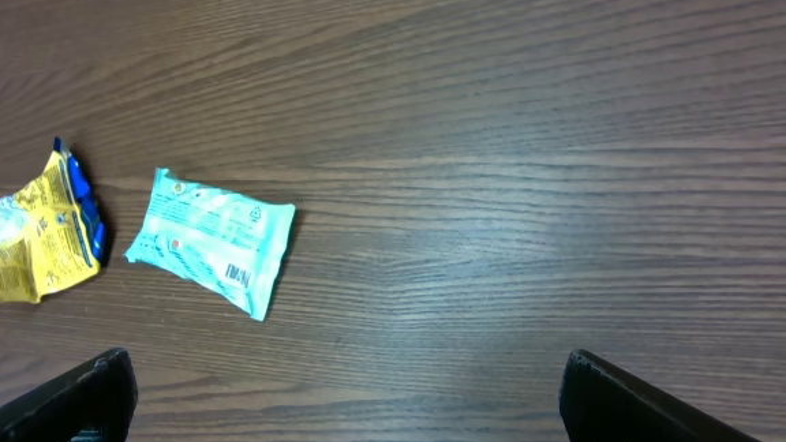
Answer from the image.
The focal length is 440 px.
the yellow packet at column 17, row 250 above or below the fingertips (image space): above
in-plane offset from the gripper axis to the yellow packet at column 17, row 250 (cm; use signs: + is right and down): [-30, 13]
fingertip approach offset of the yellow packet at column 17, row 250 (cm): 28
